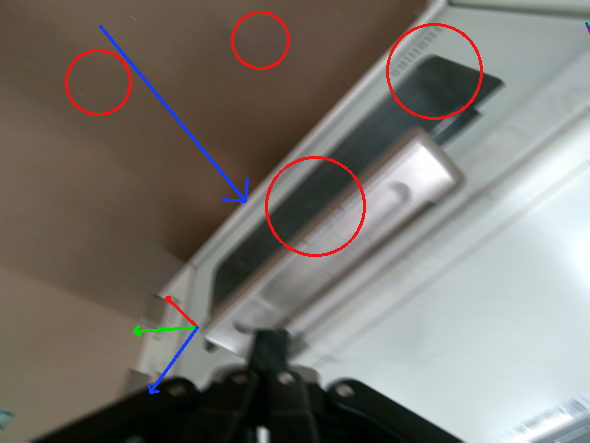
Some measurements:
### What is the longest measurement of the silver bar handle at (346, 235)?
132 millimetres

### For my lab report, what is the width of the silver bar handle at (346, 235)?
25 millimetres

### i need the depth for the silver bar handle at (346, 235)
142 millimetres

